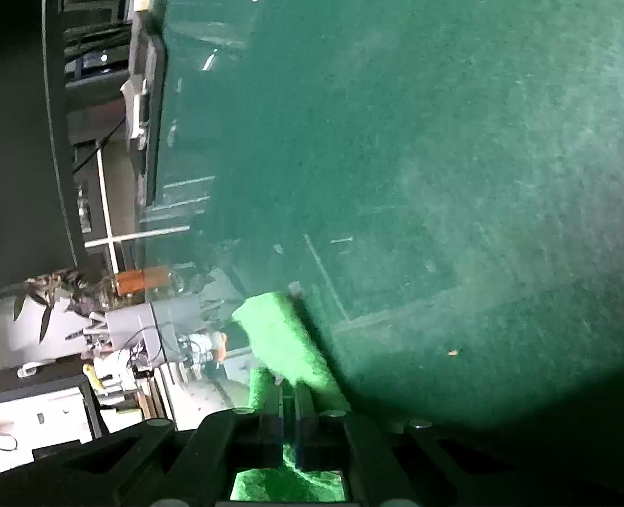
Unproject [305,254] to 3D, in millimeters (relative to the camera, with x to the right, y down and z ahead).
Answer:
(-3, 0, 164)

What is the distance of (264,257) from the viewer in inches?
7.95

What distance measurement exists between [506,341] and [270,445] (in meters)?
0.062

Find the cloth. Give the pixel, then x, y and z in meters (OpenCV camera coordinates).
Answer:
[284,338], at (-0.011, 0.033, 0.152)

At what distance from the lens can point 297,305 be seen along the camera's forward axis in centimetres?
16.9

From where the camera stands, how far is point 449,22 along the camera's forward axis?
8.2 centimetres

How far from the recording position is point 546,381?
0.244 ft

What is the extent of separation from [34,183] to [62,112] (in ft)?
0.377

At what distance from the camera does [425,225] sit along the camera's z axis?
0.104 m

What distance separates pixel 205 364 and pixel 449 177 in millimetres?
319

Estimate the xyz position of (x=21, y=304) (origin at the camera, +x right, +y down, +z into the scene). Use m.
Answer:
(-0.689, 0.099, 0.737)

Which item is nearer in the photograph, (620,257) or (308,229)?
(620,257)

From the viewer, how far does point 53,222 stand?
1.554 ft

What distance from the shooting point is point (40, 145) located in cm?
37.2

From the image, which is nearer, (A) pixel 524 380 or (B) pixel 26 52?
(A) pixel 524 380

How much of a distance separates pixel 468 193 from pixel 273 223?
112 mm

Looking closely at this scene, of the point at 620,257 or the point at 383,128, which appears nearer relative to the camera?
the point at 620,257

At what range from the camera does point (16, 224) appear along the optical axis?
0.435m
